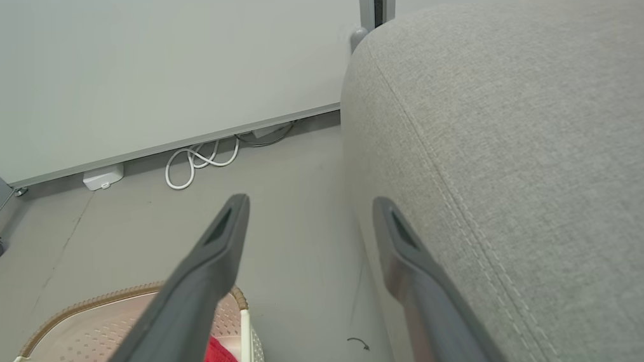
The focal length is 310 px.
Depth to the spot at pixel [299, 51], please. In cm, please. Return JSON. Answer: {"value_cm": 65.9}
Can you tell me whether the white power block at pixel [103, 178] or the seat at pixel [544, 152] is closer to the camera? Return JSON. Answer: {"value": "seat"}
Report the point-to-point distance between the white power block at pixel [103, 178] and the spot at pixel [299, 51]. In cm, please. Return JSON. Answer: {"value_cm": 60.3}
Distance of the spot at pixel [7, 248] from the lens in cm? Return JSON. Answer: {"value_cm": 69.0}
